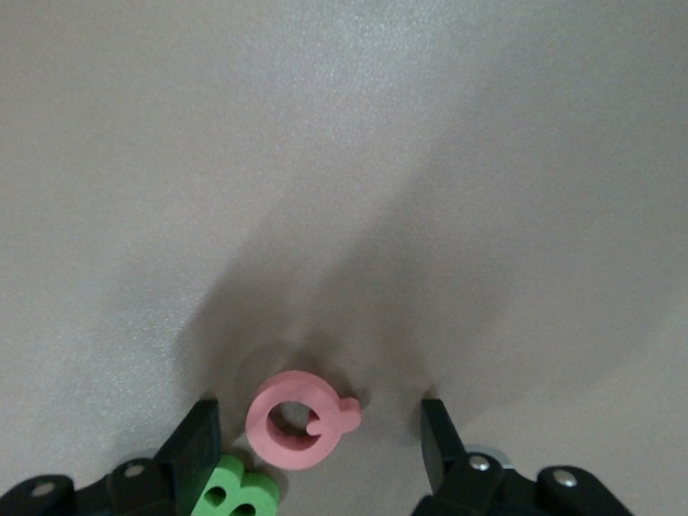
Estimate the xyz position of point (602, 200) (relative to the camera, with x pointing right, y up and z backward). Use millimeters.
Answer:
(85, 19, -138)

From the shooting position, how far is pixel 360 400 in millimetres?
150

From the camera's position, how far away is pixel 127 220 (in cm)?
13.9

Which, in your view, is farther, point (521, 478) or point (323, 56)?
point (323, 56)

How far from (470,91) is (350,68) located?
3.8 centimetres

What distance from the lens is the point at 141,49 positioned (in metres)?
0.130

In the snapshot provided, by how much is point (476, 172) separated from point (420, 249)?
0.100 ft

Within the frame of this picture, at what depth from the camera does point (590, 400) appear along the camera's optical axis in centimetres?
15.1

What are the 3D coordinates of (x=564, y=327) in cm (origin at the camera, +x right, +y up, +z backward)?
(7.7, -2.4, -14.6)

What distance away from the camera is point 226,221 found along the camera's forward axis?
13.9 centimetres

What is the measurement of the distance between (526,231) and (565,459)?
0.287 feet

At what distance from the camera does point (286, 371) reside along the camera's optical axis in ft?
0.484

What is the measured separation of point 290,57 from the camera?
0.130 metres

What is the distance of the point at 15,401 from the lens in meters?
0.150

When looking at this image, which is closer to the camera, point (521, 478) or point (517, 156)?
point (521, 478)

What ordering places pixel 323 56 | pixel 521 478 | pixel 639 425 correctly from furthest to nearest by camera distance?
pixel 639 425
pixel 323 56
pixel 521 478

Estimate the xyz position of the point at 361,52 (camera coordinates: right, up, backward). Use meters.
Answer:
(0.005, 0.063, -0.130)

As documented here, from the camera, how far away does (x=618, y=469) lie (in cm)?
15.6

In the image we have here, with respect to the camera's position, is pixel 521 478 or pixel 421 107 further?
pixel 421 107

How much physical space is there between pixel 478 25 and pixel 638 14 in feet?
0.160

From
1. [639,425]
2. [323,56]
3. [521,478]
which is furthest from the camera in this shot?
[639,425]

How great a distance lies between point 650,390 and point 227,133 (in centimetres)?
17.2
